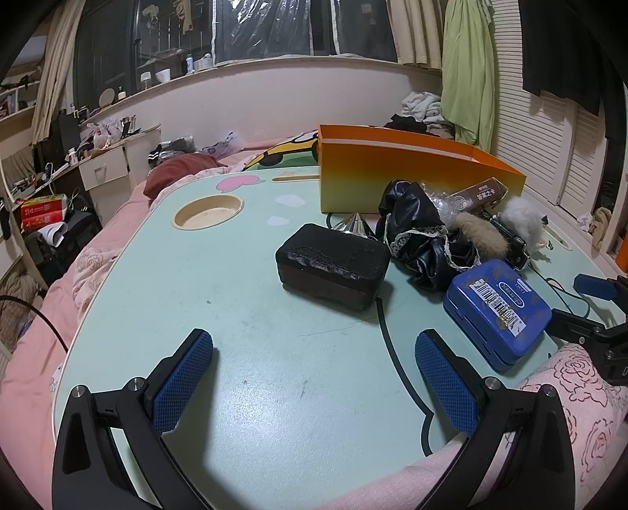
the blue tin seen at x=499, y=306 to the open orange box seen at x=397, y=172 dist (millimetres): 129
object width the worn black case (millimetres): 58
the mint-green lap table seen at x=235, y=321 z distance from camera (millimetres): 121
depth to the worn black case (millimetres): 126
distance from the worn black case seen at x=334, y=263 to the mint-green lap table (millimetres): 60
